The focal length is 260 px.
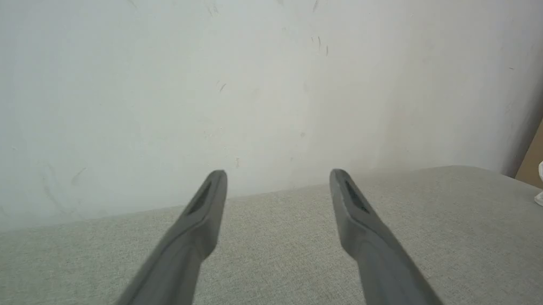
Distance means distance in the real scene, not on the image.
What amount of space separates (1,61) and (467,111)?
0.931 metres

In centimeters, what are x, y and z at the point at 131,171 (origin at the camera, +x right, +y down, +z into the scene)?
(-19.5, 2.6, 38.1)

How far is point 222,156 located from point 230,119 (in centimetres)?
6.2

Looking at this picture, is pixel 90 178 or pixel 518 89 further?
pixel 518 89

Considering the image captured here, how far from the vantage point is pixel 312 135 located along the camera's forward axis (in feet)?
1.604

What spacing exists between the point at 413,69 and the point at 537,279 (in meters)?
0.443

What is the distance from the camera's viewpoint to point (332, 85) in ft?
1.526

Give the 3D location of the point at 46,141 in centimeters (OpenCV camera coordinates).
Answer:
(-27.1, -1.4, 32.5)

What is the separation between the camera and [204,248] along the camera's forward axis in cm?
8.0

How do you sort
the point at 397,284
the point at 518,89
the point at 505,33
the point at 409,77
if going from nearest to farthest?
the point at 397,284 → the point at 409,77 → the point at 505,33 → the point at 518,89

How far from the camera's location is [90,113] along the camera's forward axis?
1.093 feet

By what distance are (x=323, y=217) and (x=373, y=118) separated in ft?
1.065

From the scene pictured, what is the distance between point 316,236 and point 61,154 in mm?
324

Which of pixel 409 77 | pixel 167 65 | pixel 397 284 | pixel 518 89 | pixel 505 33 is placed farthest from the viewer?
pixel 518 89

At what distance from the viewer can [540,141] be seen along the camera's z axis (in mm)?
789

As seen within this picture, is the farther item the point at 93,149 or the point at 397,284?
the point at 93,149

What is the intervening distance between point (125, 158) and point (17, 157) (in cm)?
11.5

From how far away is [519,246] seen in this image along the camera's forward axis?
252 millimetres

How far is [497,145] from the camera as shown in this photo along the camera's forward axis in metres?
0.851

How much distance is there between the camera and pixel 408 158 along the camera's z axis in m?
0.644

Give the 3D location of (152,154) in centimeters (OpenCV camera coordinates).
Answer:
(-16.8, 0.3, 38.3)

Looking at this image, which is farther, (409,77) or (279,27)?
(409,77)

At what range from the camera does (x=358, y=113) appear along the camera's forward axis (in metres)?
0.517
